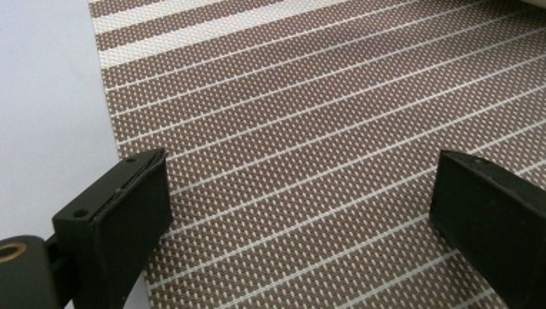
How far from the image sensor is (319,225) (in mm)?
99

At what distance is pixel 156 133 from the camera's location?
11.5 centimetres

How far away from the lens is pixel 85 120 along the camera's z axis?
4.64 inches

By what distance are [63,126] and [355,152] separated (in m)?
0.110

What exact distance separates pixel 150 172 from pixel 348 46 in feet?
0.327

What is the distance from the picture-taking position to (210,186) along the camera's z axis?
10.5 centimetres

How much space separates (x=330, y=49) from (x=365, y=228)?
7.7cm

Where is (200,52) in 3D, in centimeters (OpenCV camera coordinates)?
(-3.1, -4.4, 13.3)

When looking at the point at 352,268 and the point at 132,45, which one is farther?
the point at 132,45

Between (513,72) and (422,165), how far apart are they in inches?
2.51

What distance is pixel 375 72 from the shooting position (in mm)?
127

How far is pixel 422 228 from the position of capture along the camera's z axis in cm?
9.9

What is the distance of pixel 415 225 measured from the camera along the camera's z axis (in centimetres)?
9.9

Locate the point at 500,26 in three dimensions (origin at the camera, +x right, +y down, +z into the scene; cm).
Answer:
(10.4, -5.9, 13.9)

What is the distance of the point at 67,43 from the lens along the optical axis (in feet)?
0.446

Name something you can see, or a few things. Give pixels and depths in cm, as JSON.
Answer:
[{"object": "striped mat", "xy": [313, 97], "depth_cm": 12.2}]

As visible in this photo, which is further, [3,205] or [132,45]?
[132,45]

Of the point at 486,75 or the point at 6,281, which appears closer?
the point at 6,281
